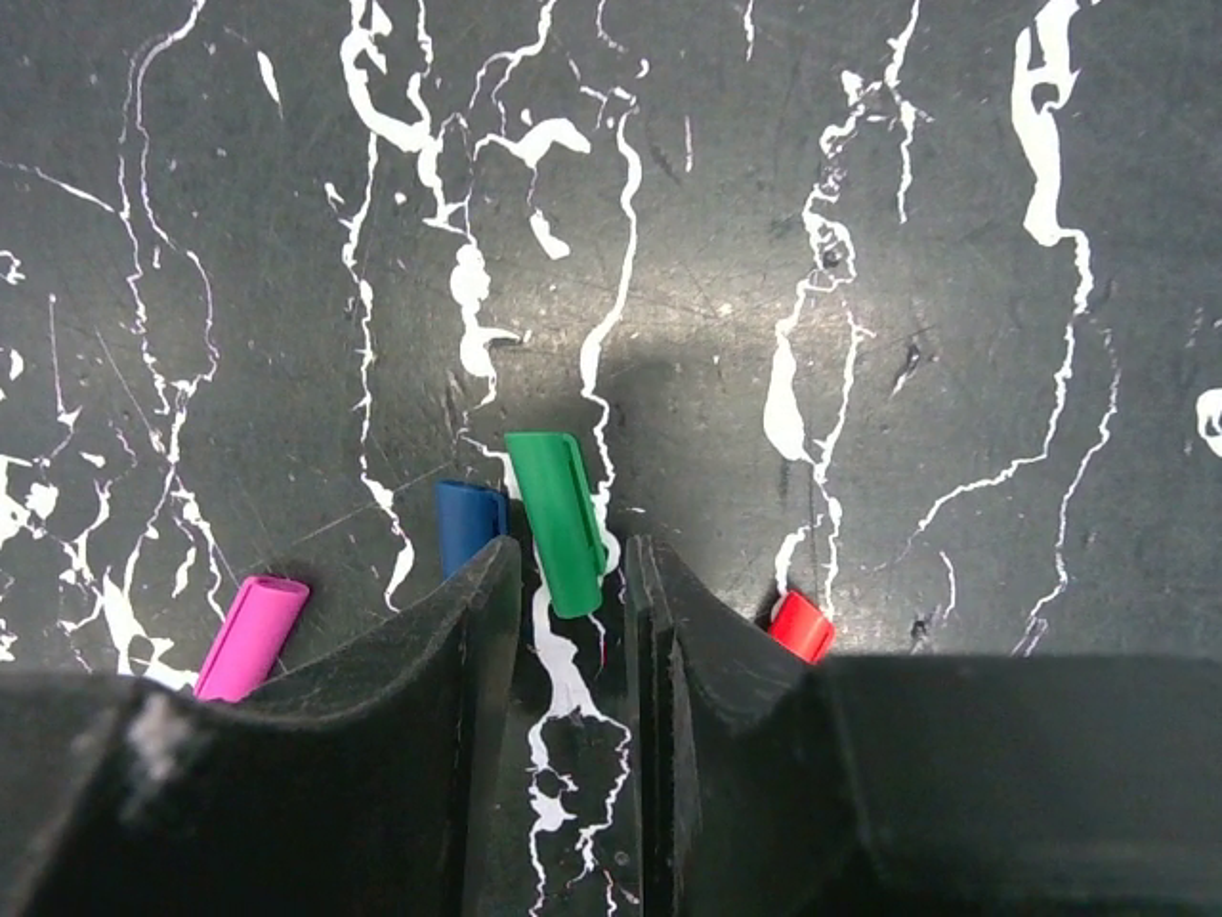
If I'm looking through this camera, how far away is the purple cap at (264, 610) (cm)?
~16.1 centimetres
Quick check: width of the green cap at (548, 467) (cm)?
~1.4 centimetres
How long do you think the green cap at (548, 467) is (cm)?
~4.0 centimetres
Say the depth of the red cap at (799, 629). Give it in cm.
~16.1 centimetres
